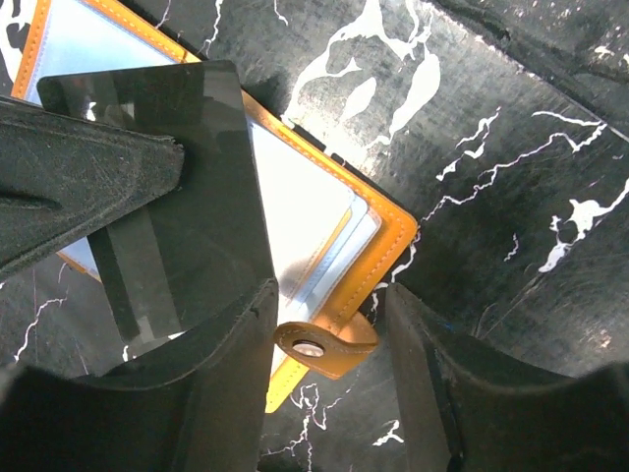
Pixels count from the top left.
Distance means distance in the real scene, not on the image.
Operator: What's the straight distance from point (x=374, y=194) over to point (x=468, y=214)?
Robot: 1.2 inches
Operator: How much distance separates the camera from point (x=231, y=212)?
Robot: 5.5 inches
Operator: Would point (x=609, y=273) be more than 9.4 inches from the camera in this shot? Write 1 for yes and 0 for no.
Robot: 0
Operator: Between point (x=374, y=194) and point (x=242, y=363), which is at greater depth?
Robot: point (x=374, y=194)
